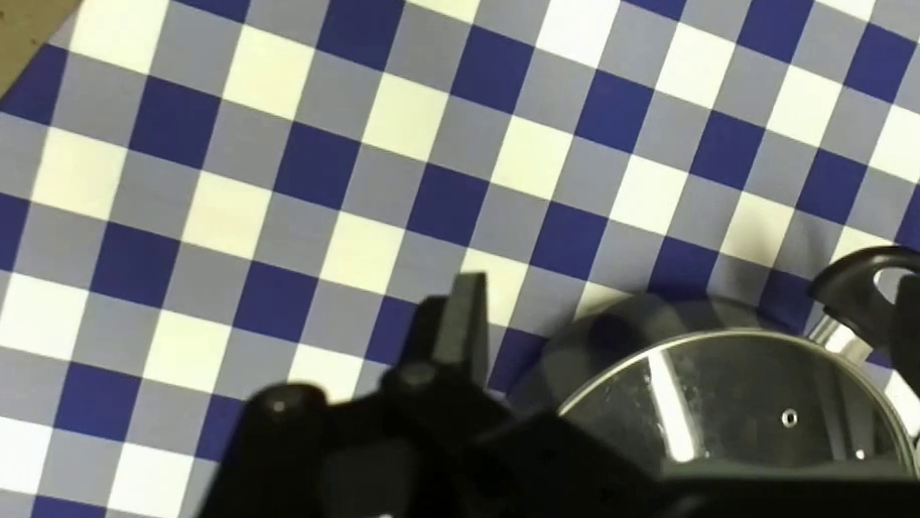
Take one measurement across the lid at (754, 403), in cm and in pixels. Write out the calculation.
True span ~ 18.2 cm
Opposite edges: (565, 402), (889, 404)
Span in the image = sqrt((889 - 565)**2 + (404 - 402)**2) = 324 px
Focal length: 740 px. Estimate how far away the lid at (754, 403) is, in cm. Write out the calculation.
Depth = focal length * true span / span in the image = 740 * 18.2 / 324 = 41.6 cm
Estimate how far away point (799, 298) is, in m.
0.509
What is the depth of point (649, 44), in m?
0.458
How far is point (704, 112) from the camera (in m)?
0.472
